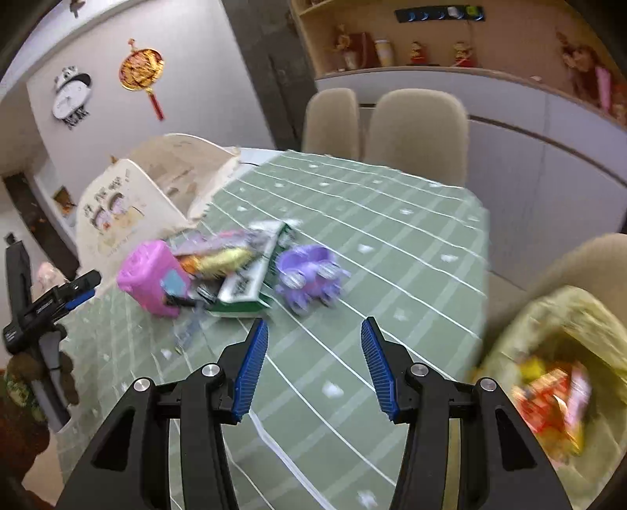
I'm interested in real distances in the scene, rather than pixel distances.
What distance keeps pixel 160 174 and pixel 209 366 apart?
77.2cm

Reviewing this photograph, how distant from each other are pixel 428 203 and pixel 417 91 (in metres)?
0.578

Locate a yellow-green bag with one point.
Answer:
(549, 322)

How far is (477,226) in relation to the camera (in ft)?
0.925

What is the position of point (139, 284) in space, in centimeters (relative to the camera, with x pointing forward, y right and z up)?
(24.9, -22.1, -2.6)

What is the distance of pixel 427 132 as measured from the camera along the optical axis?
25.22 inches

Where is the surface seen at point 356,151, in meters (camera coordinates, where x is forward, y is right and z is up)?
(0.999, 0.191, 0.506)

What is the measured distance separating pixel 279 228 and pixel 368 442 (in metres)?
0.278

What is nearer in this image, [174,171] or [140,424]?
[140,424]

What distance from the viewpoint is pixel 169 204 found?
0.475 metres

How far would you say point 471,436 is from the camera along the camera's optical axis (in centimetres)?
4.8

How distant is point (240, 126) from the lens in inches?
72.54

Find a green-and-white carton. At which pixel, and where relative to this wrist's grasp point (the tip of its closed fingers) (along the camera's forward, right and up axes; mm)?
(251, 286), offset (140, -72, 10)

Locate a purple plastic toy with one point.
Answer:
(310, 275)

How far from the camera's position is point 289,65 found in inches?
48.27

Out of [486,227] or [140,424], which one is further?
[486,227]

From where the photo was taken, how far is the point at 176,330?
11.47 inches

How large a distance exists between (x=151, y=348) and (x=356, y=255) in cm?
31.8

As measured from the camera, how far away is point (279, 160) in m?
0.644

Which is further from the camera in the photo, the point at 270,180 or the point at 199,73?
the point at 199,73
